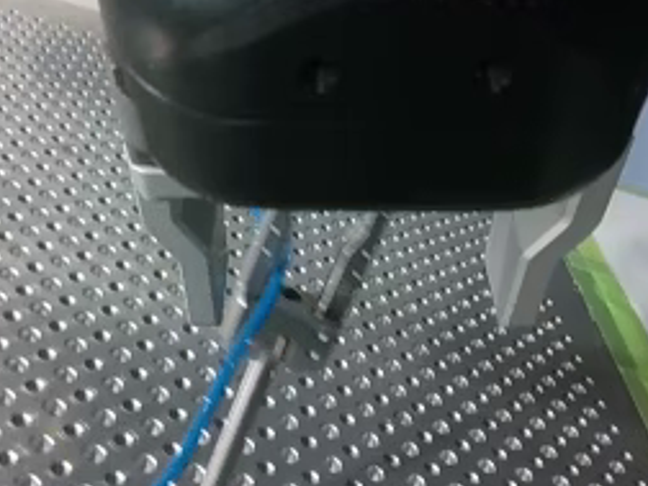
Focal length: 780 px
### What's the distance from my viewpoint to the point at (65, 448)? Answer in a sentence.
The camera is 29.8 centimetres from the point at (65, 448).

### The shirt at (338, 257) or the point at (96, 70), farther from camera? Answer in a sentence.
The camera can't see the shirt from here.

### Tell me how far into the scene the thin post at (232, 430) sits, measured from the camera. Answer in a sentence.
It's 23.9 centimetres away.

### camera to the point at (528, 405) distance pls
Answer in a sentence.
It's roughly 42.9 centimetres from the lens.

